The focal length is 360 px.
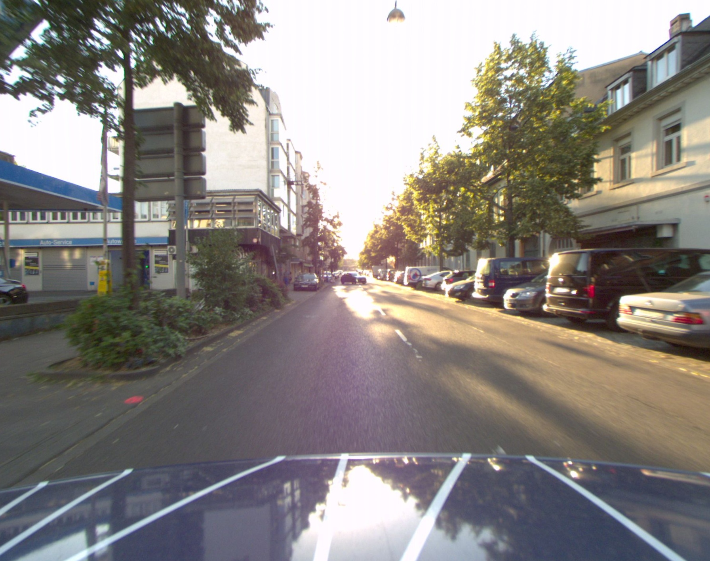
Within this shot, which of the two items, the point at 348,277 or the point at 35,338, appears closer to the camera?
the point at 35,338

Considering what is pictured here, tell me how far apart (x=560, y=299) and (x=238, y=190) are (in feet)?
71.7

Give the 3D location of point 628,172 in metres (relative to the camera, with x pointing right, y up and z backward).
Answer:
(12.17, 4.80, -16.35)

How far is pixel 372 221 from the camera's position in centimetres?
7096

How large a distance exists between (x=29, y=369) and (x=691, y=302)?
11.4m

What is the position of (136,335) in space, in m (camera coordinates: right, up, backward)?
(-3.35, -0.84, -5.45)

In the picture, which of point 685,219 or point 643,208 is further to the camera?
point 643,208

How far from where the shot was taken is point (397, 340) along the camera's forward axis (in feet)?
27.4

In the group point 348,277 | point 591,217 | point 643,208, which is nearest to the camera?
point 643,208

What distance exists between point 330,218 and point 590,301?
3164 centimetres

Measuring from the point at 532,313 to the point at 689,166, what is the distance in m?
8.64

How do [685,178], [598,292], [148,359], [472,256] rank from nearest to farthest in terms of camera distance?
[148,359], [598,292], [685,178], [472,256]

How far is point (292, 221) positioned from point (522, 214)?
28043 mm

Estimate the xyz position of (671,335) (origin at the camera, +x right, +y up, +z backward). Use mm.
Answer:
(4862, -838, -5713)

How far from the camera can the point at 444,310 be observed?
14.8 meters

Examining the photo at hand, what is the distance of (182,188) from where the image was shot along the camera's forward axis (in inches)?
320

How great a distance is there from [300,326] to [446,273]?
17.7m

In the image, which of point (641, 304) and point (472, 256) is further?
point (472, 256)

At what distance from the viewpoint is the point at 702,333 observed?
5.36m

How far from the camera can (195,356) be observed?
675 centimetres

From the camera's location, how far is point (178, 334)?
6823mm

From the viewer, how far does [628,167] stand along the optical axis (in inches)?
643

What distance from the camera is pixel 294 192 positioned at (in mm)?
43411
